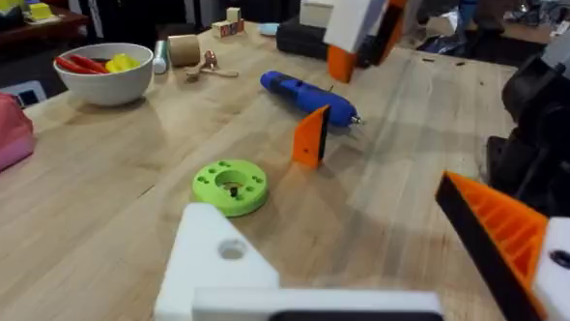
What's the camera's distance to pixel (441, 196)? Answer in cm. Reply in plain English.
I'd say 21.1 cm.
Depth estimate for pixel (300, 156), please. Answer in cm. Reply in plain English.
Looks like 48.1 cm.
Between pixel (363, 228) and pixel (14, 114), what's closest to the camera? Reply in plain English.
Pixel (363, 228) is nearer.
Say the depth of pixel (161, 253). Answer in cm. Reply in plain English.
Somewhere near 34.7 cm.
Estimate the distance between the camera and pixel (25, 297). Answer in cm. Reply in plain English.
The depth is 30.1 cm.
Give the depth of pixel (320, 27) relative to the camera. Answer in cm. Reply in plain English.
The camera is 82.5 cm from pixel (320, 27).
